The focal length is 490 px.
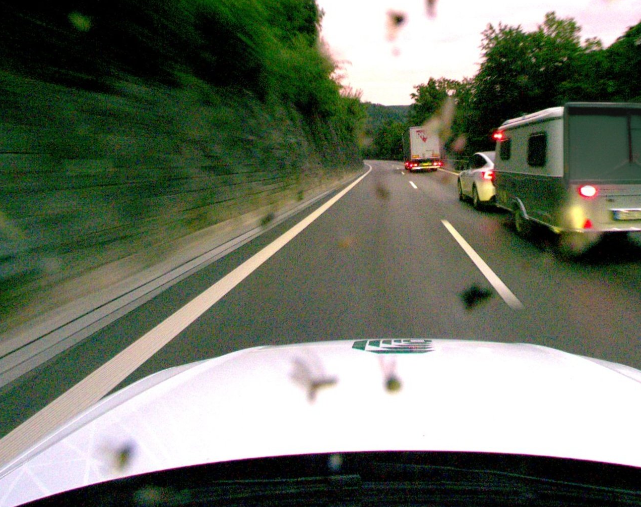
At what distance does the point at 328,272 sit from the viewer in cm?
682

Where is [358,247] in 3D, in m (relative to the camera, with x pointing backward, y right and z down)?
(-8.48, 0.67, -0.11)

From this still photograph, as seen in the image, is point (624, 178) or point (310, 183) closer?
point (624, 178)

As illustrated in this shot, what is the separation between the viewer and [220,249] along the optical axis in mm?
8897

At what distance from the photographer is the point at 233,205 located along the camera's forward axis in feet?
38.0

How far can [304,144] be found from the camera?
23274 millimetres

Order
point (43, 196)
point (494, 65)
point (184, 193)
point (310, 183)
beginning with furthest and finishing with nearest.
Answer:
point (494, 65) > point (310, 183) > point (184, 193) > point (43, 196)

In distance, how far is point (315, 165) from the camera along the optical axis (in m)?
24.8

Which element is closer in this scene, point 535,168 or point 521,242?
point 535,168

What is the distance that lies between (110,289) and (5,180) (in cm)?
168

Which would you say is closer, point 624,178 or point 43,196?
point 624,178

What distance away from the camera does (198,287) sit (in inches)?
251

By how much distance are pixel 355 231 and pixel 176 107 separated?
4.39m

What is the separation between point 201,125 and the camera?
1102cm

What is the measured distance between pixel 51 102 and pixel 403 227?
679cm

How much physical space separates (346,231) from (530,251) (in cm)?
403

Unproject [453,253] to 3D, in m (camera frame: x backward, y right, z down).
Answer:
(-7.58, 2.09, 0.01)

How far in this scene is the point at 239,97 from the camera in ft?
48.3

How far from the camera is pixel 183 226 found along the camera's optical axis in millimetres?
8820

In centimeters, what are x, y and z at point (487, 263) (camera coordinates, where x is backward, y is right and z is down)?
(-677, 235, 15)

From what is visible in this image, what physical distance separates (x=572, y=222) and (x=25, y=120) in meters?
6.65

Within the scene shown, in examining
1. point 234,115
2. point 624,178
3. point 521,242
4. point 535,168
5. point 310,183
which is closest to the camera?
point 624,178

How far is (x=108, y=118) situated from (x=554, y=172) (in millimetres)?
6534
